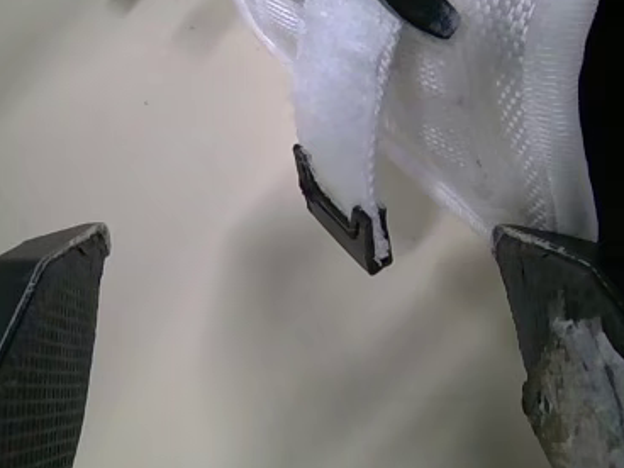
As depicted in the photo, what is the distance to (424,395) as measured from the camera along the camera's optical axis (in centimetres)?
12.2

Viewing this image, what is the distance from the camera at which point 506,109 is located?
8.6cm

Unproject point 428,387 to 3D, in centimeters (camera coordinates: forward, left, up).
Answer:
(12.3, -2.1, -2.8)

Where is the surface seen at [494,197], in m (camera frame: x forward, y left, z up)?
(0.103, -0.027, 0.005)

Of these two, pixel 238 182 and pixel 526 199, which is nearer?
pixel 526 199

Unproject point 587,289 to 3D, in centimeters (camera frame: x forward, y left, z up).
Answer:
(7.8, -3.1, -0.6)

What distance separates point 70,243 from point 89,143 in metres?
0.107

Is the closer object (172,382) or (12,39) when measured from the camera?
(172,382)

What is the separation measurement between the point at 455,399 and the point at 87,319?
6.6 centimetres

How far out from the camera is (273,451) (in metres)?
0.130

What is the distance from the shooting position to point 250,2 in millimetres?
125

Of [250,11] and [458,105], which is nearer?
[458,105]

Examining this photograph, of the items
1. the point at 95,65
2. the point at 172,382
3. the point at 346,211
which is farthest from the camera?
the point at 95,65

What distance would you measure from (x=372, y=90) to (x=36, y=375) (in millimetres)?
56

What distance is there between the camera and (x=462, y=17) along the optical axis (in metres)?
0.083

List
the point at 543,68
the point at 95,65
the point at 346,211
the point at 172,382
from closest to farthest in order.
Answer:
the point at 543,68 → the point at 346,211 → the point at 172,382 → the point at 95,65

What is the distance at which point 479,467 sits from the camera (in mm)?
114

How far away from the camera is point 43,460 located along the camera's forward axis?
7.1 cm

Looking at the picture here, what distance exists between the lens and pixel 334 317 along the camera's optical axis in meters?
0.134

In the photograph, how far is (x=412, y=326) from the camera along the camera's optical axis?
5.02 inches

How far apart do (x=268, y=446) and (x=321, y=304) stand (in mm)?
30

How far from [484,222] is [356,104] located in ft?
0.112

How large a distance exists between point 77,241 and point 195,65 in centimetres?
10.1
